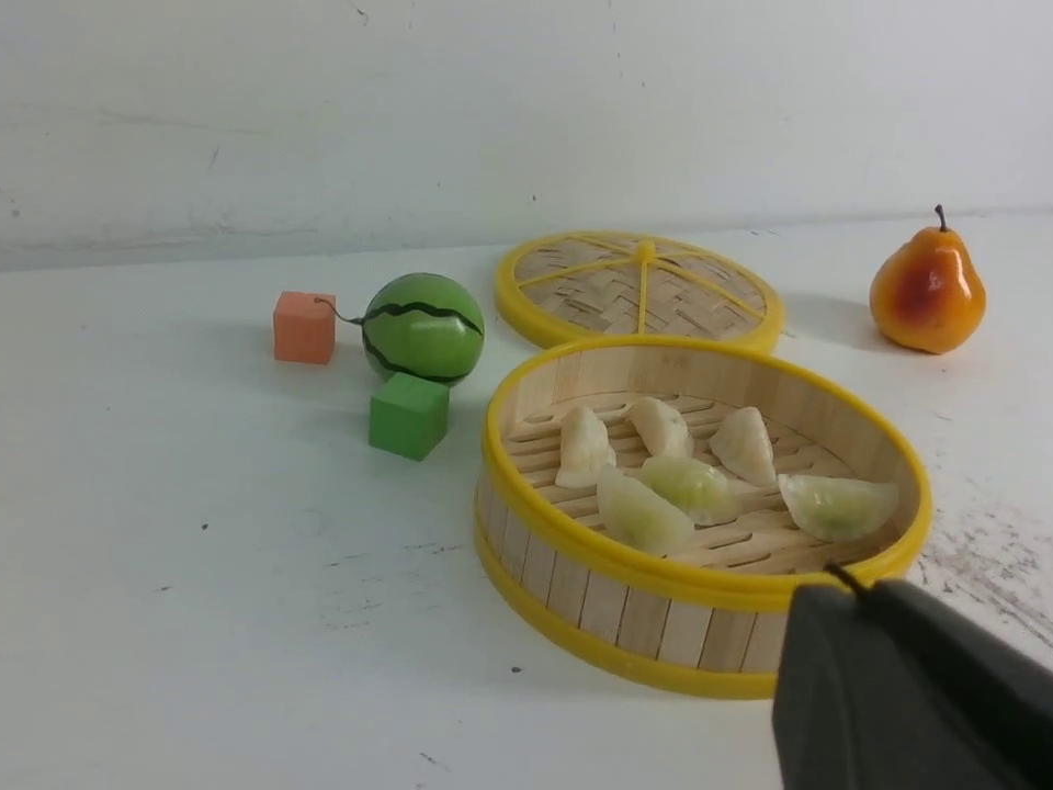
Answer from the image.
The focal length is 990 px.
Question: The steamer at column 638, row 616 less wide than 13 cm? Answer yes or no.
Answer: no

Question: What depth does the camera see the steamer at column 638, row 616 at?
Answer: 17.1 in

